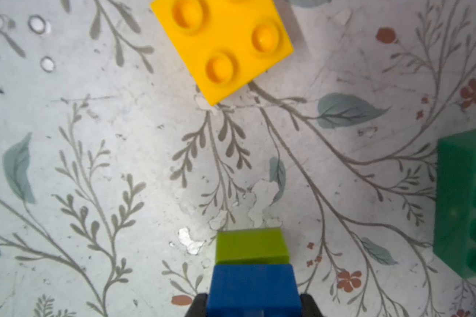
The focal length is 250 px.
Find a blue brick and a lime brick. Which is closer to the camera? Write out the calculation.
Blue brick: pixel (254, 309), depth ≈ 7.8 cm
Lime brick: pixel (250, 246), depth ≈ 10.8 cm
Depths: 7.8 < 10.8
Closer to the camera: blue brick
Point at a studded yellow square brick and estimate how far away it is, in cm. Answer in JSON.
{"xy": [216, 13], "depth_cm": 7.4}
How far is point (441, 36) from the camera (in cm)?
10.1
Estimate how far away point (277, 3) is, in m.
0.091
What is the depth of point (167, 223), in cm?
11.5
